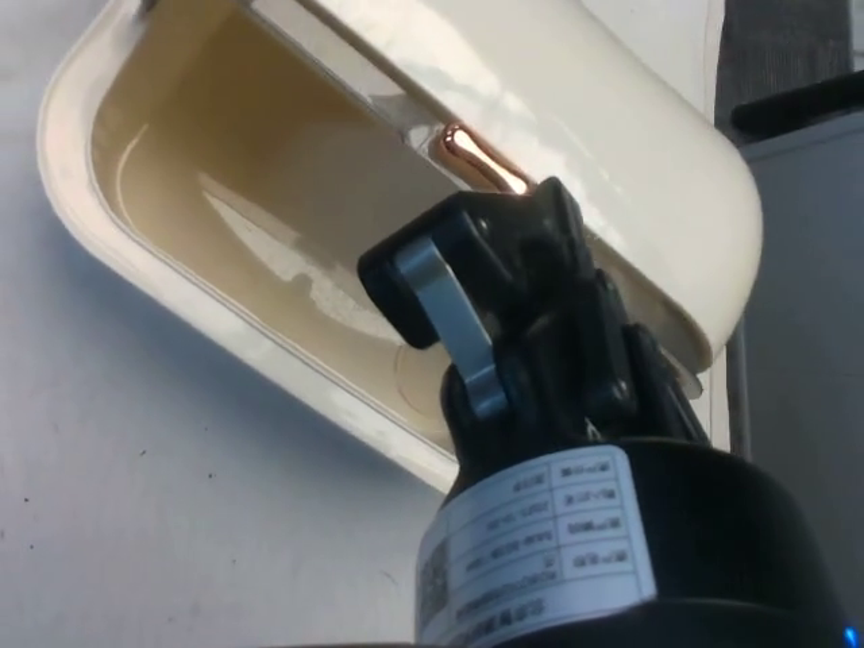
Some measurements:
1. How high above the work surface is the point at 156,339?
Around 0 mm
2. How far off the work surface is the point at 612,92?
Around 240 mm
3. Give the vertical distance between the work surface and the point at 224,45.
Around 20 mm
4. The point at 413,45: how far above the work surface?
Around 256 mm
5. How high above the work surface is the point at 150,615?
Around 0 mm
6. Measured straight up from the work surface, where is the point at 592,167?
Around 254 mm
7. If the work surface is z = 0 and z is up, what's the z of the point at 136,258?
Around 135 mm
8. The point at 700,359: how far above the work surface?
Around 236 mm
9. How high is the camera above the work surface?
Around 560 mm
